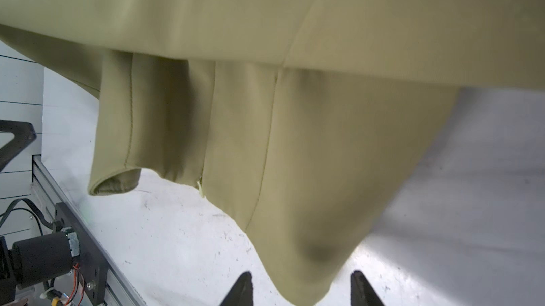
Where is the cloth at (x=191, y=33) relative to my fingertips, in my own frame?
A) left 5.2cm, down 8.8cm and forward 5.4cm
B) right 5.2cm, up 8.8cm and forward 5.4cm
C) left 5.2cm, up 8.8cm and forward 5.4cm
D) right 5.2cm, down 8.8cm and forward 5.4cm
C
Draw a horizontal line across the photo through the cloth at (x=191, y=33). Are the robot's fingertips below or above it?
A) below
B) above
A
